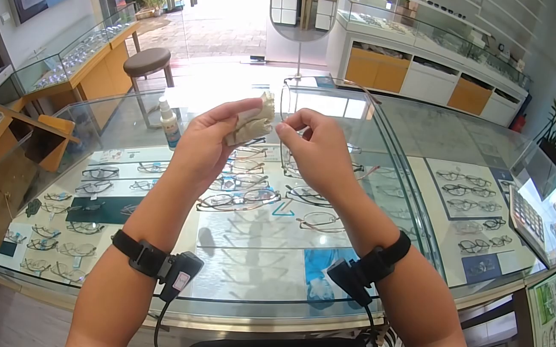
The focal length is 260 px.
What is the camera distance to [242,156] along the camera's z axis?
470mm

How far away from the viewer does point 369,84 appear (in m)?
2.22

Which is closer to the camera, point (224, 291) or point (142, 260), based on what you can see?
point (142, 260)

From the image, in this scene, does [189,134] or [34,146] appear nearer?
[189,134]

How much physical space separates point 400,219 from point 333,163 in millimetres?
468

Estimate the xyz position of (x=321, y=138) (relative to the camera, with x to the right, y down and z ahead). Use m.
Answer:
(0.050, -0.041, 0.300)

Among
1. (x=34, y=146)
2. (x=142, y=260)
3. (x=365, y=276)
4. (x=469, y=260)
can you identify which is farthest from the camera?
(x=469, y=260)

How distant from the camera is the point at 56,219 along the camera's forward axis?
1.876 ft

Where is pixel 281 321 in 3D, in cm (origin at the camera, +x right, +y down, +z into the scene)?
(1.3, 30.6, 48.6)

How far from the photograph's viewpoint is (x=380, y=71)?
2.11m

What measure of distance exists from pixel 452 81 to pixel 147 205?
273.9cm

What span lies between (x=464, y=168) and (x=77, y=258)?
131.0 centimetres

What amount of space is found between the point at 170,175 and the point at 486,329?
1876mm

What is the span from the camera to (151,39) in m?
3.90

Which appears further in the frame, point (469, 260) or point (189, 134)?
point (469, 260)

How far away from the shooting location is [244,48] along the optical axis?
3.69m

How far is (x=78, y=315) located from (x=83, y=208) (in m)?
0.51

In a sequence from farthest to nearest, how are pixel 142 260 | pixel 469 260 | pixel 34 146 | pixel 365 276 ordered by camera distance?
pixel 469 260 → pixel 34 146 → pixel 365 276 → pixel 142 260

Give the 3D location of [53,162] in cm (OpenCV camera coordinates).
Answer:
(-49.7, -4.4, 42.7)

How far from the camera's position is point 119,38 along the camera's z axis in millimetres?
1671

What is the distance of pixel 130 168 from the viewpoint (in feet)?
2.28

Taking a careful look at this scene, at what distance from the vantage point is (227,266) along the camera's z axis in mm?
545

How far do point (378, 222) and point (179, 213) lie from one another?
9.19 inches
